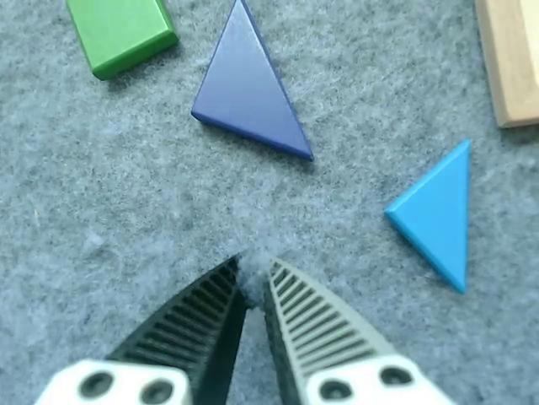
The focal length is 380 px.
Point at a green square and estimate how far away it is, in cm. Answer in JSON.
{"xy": [122, 33], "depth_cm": 14.2}
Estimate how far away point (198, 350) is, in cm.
8.8
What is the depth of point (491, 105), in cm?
12.6
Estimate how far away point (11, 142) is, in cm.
15.6
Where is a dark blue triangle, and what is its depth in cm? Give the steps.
Position in the image: (248, 89)
Edge pixels: (193, 116), (279, 77)
Size in pixels = sqrt((279 - 193)**2 + (116 - 77)**2) = 94 px
Physical size ~ 3.2 cm
Distance = focal length * physical size / size in pixels = 380 * 3.2 / 94 = 12.9 cm
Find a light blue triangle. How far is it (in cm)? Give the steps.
Position in the image: (438, 216)
Edge pixels: (385, 214), (467, 216)
Size in pixels = sqrt((467 - 385)**2 + (216 - 214)**2) = 82 px
Physical size ~ 2.4 cm
Distance = focal length * physical size / size in pixels = 380 * 2.4 / 82 = 11.1 cm
